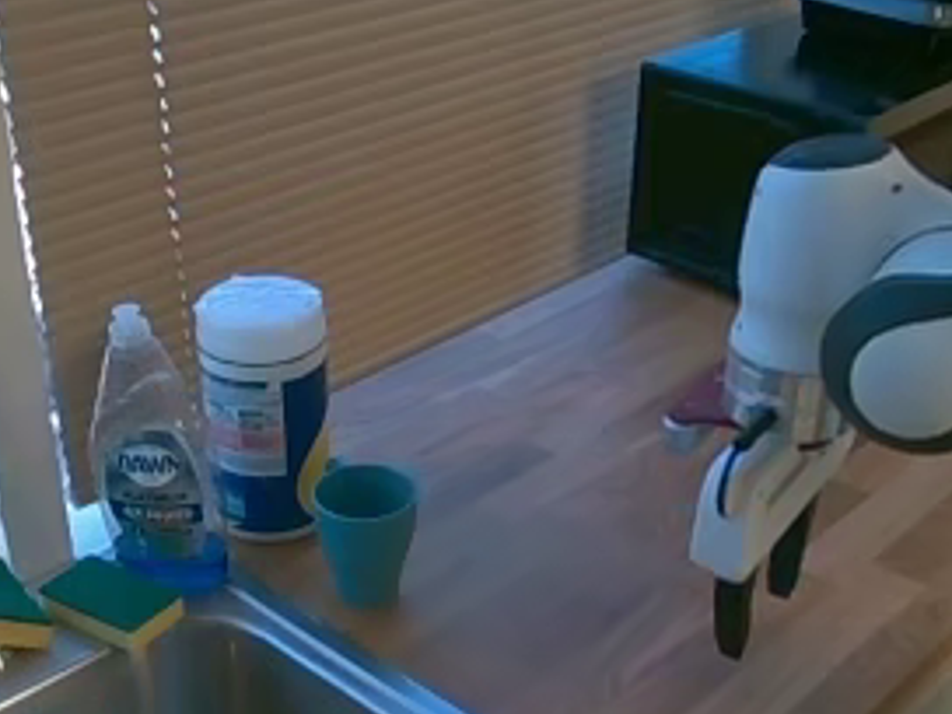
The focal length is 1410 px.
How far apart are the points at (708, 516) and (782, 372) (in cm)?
9.8
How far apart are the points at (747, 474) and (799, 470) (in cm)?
8.0
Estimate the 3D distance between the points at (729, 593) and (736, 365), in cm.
15.7
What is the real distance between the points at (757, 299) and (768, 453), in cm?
9.5
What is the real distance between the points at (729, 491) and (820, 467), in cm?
12.8
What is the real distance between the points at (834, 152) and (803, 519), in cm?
28.8
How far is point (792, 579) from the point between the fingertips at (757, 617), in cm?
4.2
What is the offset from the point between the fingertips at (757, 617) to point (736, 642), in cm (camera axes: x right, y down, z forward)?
-2.6, 1.1, -4.4
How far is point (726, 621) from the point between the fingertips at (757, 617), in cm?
6.1
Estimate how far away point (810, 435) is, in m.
0.873
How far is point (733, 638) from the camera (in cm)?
95.8
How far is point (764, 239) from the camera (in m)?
0.830
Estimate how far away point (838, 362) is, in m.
0.754
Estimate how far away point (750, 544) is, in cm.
87.3
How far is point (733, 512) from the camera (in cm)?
85.6
